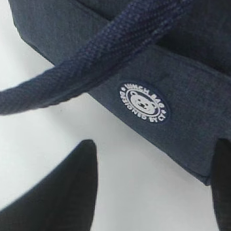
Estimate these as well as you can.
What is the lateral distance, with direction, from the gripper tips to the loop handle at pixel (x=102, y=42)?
left: 1.7 centimetres
